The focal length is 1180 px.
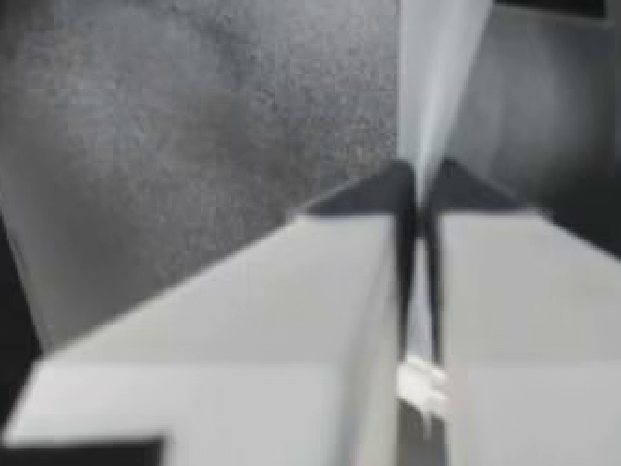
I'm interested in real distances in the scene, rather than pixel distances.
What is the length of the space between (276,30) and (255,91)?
2.1 cm

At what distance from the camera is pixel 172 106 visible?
0.316 meters

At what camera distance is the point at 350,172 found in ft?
0.880

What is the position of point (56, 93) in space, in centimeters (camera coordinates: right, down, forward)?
(-7.8, -4.3, 36.6)

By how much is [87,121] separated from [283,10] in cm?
11.5

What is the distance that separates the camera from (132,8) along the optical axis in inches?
12.24

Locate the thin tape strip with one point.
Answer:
(446, 49)

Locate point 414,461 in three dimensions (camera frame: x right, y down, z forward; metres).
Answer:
(0.026, 0.057, 0.296)

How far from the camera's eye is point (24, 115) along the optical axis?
391mm

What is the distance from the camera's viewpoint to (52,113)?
37.4 centimetres

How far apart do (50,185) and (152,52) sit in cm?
10.2

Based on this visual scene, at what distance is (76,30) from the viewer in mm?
339

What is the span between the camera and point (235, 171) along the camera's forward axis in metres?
0.306

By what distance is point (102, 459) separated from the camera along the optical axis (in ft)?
0.203
